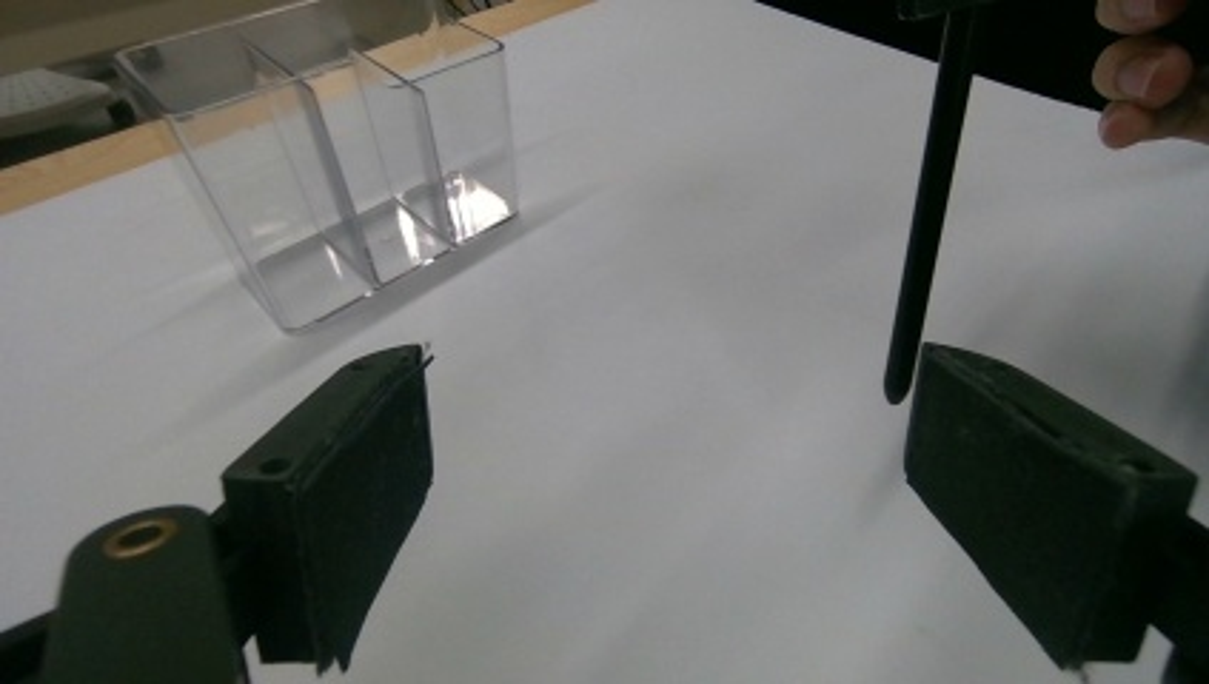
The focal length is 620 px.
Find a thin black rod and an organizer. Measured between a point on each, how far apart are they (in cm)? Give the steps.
Thin black rod: at (959, 44), depth ~ 12.9 cm
Organizer: at (329, 101), depth ~ 21.5 cm
Difference in the image plane ~ 17.2 cm
Depth difference = 21.5 - 12.9 = 8.6 cm
Straight-line distance = sqrt(difference in the image plane**2 + depth difference**2) = sqrt(17.2**2 + 8.6**2) = 19.2 cm
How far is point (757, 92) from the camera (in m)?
0.418
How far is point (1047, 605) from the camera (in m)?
0.069
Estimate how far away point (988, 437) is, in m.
0.077
